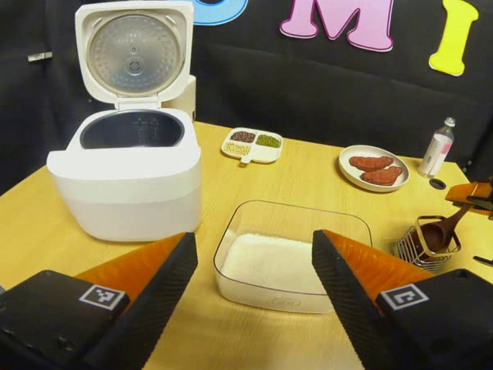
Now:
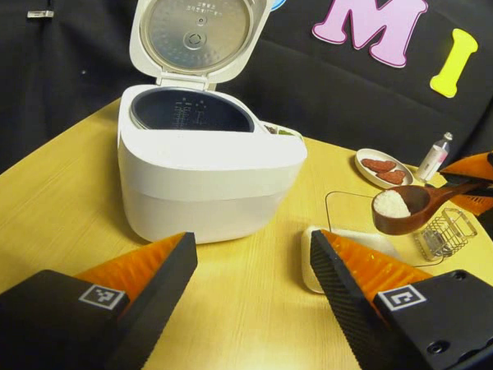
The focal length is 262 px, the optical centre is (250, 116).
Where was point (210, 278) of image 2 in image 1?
hidden
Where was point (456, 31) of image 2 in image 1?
[447, 0]
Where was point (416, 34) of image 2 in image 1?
[396, 11]
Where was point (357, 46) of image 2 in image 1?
[332, 36]
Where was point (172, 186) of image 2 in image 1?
[78, 193]
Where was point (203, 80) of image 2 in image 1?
[155, 99]
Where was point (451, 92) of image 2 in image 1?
[458, 69]
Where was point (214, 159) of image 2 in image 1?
[99, 172]
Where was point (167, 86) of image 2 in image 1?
[120, 110]
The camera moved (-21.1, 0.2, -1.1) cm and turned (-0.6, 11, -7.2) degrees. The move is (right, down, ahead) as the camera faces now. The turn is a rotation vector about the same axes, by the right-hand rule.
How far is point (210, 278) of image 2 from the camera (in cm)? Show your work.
In image 1: hidden, so can't triangulate
Depth ~ 27.8 cm
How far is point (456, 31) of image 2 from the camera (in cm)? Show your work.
In image 1: (447, 0)
Lens distortion: too large to triangulate
Depth ~ 70.7 cm
